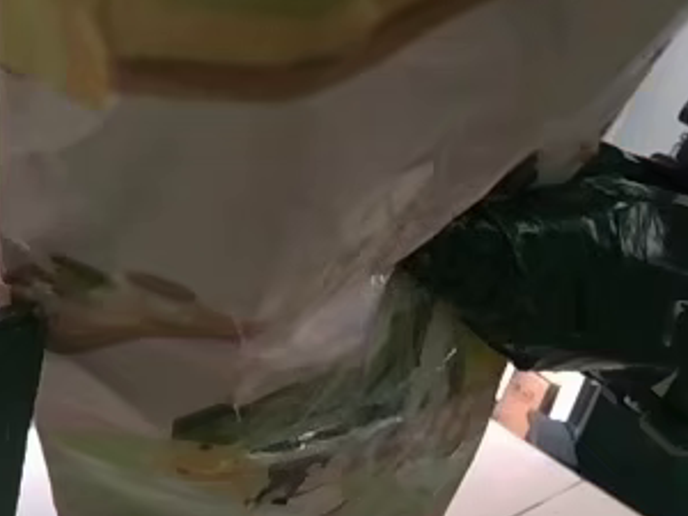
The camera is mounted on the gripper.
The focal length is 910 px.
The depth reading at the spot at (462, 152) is 8.2 centimetres.
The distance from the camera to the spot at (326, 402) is 11.8 centimetres.
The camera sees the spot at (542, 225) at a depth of 12.3 centimetres.
